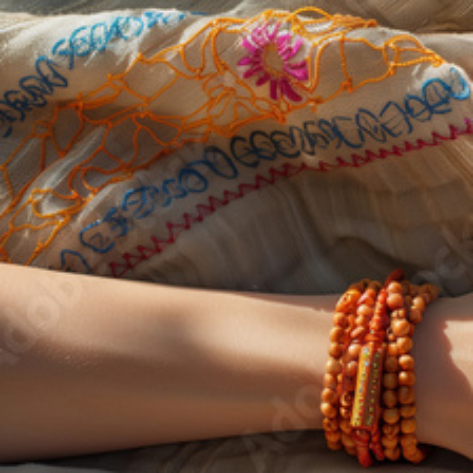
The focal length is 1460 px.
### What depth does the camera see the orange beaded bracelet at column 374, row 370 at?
51.5 cm.

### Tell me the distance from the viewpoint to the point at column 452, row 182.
55.2 cm.

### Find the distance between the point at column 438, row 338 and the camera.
53.3 cm.

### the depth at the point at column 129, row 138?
55.8 cm.

